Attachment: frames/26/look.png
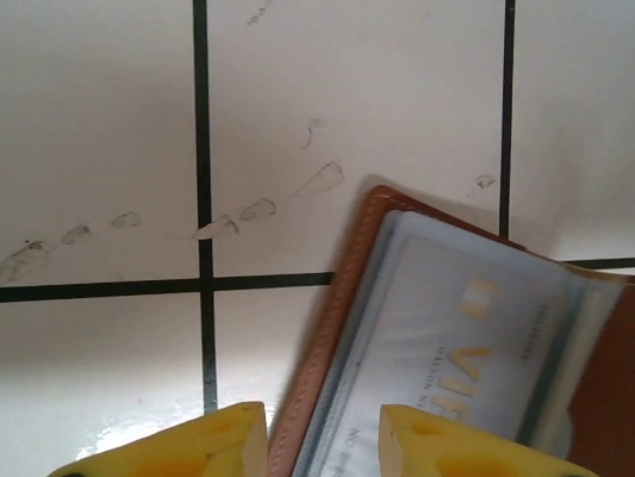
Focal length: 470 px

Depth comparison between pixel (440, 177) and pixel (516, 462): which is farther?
pixel (440, 177)

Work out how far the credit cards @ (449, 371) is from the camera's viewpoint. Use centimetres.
12.9

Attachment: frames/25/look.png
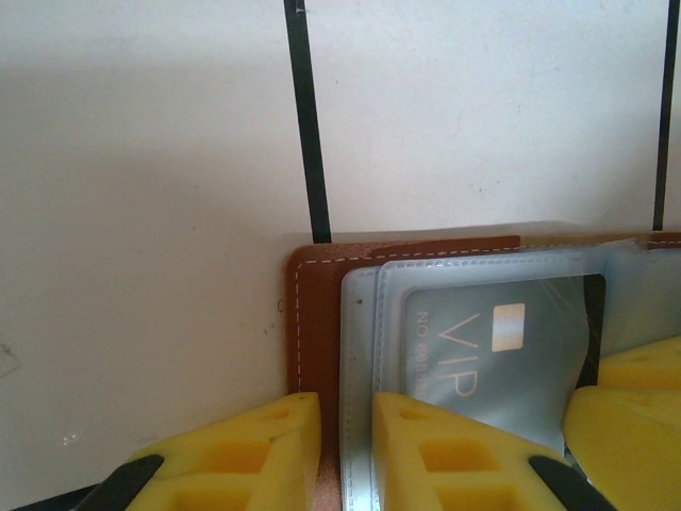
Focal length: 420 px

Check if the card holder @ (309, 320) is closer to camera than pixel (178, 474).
no

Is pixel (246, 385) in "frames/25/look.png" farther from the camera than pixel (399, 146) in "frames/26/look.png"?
no

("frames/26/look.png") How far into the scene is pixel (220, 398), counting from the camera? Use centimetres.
13.7

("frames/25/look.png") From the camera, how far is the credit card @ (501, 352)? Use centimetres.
9.8

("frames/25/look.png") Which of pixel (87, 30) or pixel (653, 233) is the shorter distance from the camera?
pixel (87, 30)

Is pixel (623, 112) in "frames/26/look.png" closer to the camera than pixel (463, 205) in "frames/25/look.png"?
no

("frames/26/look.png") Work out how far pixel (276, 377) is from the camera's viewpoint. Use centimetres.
14.2

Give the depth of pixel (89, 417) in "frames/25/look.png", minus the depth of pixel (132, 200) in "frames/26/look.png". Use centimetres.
-4.9

